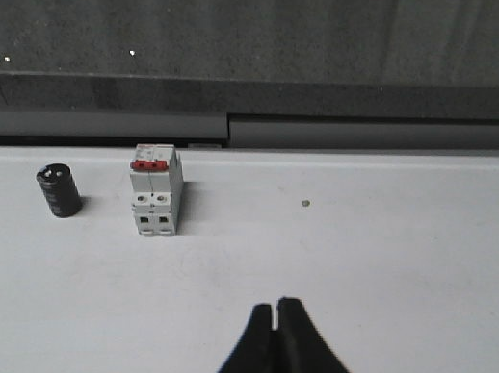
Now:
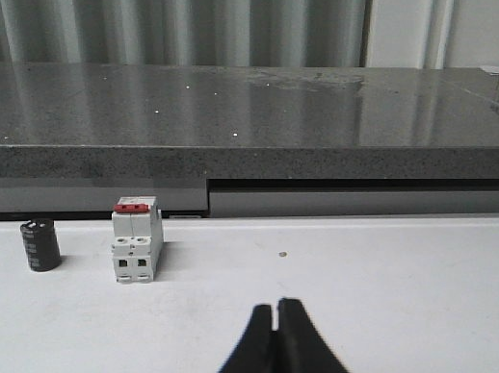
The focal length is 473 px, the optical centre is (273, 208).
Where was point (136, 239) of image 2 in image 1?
[156, 198]
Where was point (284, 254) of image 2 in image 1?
[307, 203]
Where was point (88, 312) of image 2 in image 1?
[113, 272]
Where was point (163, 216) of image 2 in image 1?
[181, 149]
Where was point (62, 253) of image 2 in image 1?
[82, 195]
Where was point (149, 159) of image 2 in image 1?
[165, 91]
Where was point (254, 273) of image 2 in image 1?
[276, 227]
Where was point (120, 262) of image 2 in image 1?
[142, 219]
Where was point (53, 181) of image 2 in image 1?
[63, 108]
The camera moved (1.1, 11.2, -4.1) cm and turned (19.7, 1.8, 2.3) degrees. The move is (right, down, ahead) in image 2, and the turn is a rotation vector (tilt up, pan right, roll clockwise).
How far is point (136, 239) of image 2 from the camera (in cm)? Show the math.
In image 1: (156, 198)
Lens distortion: small
Without the rotation = (156, 198) rotated by (-19.7, -1.8, -2.3) degrees = (136, 372)
Parallax in y = 372 - 239 = 133 px
Pixels from centre = 372 - 208 = 164 px
Depth = (focal length × move down - pixels from centre × move ahead) / parallax = (473 × 11.2 - 164 × (-4.1)) / 133 = (5297.6 - (-672.4)) / 133 = 5970 / 133 = 44.9 cm
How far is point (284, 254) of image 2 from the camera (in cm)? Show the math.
In image 1: (307, 203)
Lens distortion: small
Without the rotation = (307, 203) rotated by (-19.7, -1.8, -2.3) degrees = (297, 370)
Parallax in y = 370 - 254 = 116 px
Pixels from centre = 370 - 208 = 162 px
Depth = (focal length × move down - pixels from centre × move ahead) / parallax = (473 × 11.2 - 162 × (-4.1)) / 116 = (5297.6 - (-664.2)) / 116 = 5961.8 / 116 = 51.4 cm
